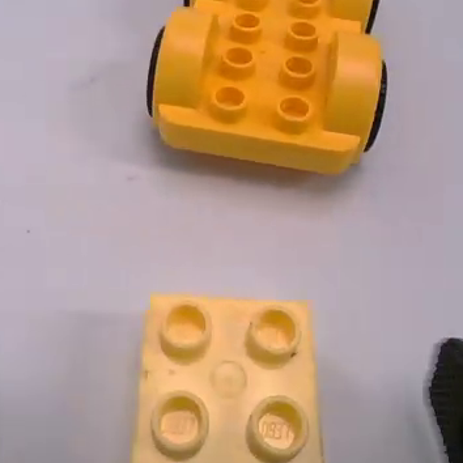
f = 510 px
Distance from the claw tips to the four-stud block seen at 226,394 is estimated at 8 millimeters.
